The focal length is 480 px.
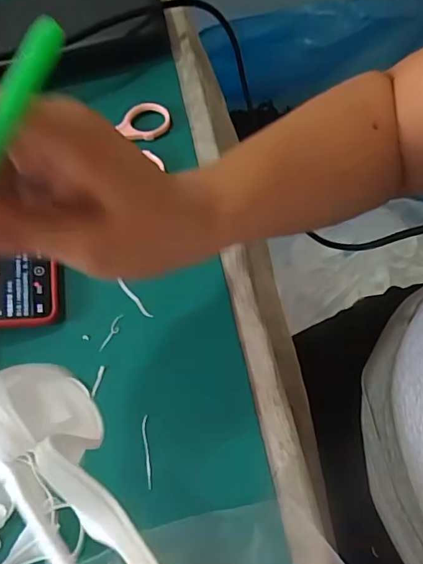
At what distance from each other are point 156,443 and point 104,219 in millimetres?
171

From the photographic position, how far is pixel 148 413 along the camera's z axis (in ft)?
1.063

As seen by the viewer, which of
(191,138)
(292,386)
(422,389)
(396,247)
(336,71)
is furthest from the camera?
(336,71)

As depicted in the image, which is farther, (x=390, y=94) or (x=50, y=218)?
(x=390, y=94)

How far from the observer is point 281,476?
0.294 m

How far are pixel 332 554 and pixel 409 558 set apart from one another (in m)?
0.113

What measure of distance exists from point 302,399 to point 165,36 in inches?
13.04

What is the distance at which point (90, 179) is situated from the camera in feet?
0.649

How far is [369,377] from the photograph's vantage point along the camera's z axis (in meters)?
0.400

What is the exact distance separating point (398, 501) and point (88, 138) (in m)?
0.327

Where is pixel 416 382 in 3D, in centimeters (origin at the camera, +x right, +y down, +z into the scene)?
(14.7, 7.3, 32.8)

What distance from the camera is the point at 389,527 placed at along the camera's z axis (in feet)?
1.127

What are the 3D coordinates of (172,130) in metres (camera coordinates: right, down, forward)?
(-0.030, -0.117, 0.396)

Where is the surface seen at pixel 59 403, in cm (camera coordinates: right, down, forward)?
(-6.6, 5.4, 21.0)

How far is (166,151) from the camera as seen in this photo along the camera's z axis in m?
0.387

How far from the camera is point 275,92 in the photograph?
1173 millimetres

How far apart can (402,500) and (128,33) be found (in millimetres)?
423

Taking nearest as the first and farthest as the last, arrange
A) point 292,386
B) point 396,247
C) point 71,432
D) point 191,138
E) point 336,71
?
point 71,432 < point 191,138 < point 292,386 < point 396,247 < point 336,71

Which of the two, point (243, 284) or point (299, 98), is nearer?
point (243, 284)

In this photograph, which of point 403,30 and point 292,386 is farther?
point 403,30

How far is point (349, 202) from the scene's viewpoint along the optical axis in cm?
33.9

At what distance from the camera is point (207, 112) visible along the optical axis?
15.91 inches
